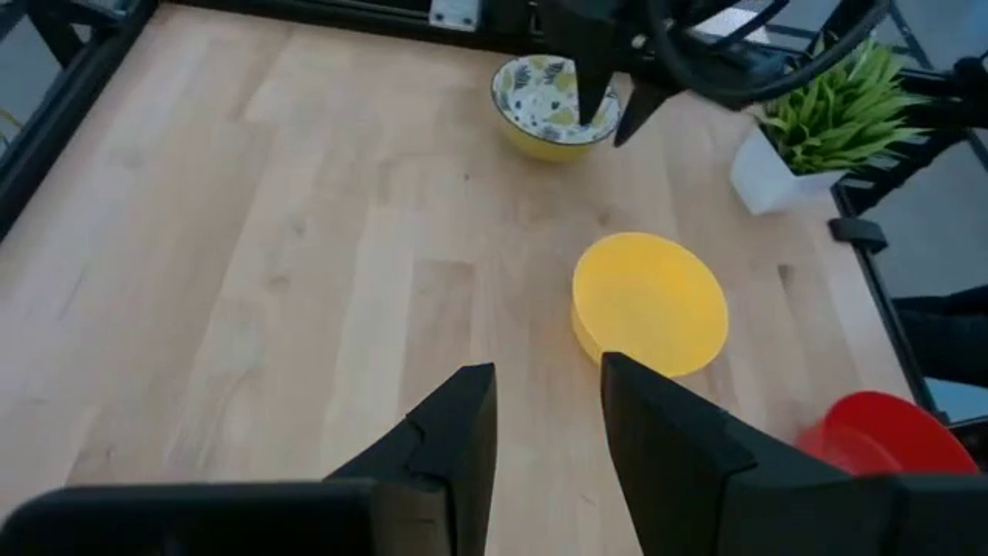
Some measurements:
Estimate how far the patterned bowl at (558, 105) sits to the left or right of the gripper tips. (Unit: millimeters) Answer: 49 millimeters right
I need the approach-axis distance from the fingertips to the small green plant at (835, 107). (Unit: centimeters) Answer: about 32.1 centimeters
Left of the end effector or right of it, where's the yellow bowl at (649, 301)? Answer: right
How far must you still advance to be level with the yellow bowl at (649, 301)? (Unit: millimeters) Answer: about 288 millimeters
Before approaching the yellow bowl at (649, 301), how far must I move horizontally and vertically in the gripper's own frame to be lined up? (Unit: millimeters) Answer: 114 millimeters right / 101 millimeters down
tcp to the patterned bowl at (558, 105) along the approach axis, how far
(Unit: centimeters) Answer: about 43.7 centimeters
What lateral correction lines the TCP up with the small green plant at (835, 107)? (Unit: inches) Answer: 10.1 inches right
